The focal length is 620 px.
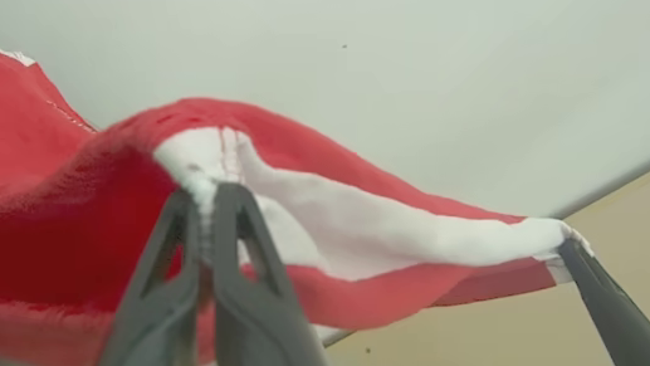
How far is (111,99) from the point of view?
59.4 cm

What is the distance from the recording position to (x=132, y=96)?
0.606 metres

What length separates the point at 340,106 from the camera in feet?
2.516

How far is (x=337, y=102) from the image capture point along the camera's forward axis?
76.1 centimetres

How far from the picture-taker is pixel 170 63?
59.9 cm
